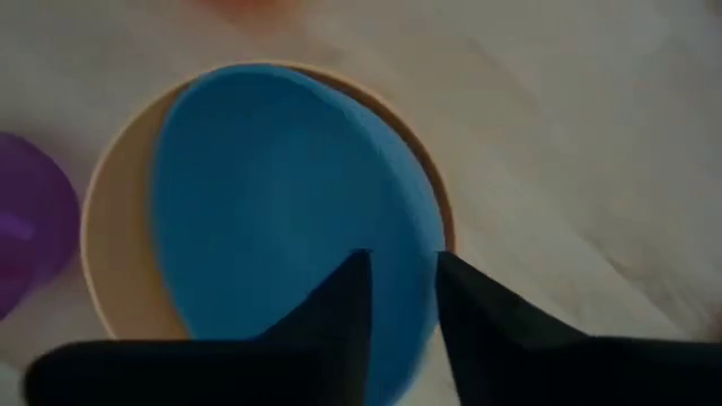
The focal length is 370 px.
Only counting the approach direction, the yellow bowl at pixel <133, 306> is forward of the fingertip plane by 45 mm.
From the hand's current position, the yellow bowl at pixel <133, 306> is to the left.
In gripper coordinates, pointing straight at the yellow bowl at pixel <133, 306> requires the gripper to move down.
